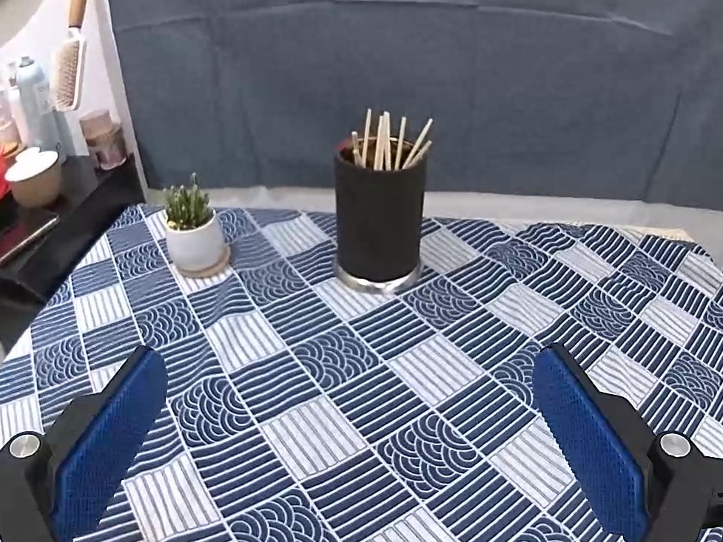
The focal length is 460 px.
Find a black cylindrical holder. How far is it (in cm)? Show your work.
Pixel: (380, 205)
Endpoints: (337, 216), (420, 221)
Apparent size = √((420 − 337)² + (221 − 216)²) = 83 px
Physical size ≈ 9.7 cm
Distance = focal length × physical size ÷ apparent size = 460 × 9.7 ÷ 83 = 53.8 cm
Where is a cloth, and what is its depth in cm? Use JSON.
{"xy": [359, 475], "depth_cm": 34.9}
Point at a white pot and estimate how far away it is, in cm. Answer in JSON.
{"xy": [198, 248], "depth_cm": 56.2}
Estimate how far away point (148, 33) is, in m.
0.647
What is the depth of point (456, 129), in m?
0.676
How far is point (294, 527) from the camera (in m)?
0.306
